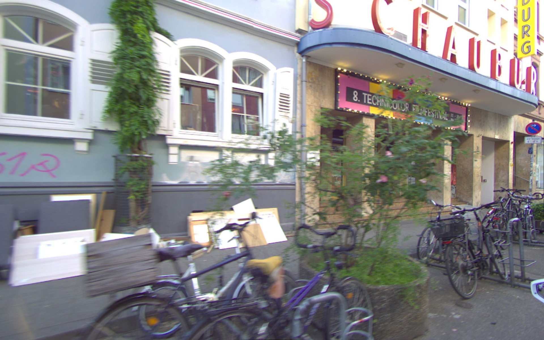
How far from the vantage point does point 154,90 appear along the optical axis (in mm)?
4841

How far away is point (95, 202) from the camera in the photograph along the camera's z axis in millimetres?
4561

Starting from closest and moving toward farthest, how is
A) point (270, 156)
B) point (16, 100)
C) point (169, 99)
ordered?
point (270, 156) → point (169, 99) → point (16, 100)

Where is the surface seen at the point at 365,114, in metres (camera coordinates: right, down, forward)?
(2.61, -1.58, 7.96)

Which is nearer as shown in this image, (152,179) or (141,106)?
(141,106)

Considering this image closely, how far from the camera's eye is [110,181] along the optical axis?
476cm

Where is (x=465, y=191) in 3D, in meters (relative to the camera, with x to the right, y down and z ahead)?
(7.72, 0.75, 11.28)

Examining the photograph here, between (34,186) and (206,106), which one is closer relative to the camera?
(34,186)

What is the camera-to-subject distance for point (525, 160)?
1482 centimetres

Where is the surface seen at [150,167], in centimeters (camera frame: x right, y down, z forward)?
(-224, -9, 504)

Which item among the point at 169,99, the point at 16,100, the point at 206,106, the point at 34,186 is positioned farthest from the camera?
the point at 206,106

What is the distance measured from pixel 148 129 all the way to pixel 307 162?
3259 mm

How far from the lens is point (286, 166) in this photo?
260 cm

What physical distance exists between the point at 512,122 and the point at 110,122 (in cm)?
1692

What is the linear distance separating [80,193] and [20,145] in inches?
40.2

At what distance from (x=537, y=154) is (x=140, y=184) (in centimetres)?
2171

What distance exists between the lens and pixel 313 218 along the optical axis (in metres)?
6.99

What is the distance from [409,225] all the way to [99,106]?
7.59 m

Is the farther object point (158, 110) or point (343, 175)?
point (158, 110)

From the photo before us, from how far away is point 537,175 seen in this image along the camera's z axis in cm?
1670

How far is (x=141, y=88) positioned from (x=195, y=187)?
1.94 meters

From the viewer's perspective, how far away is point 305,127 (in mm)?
6879

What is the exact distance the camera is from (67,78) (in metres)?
4.58
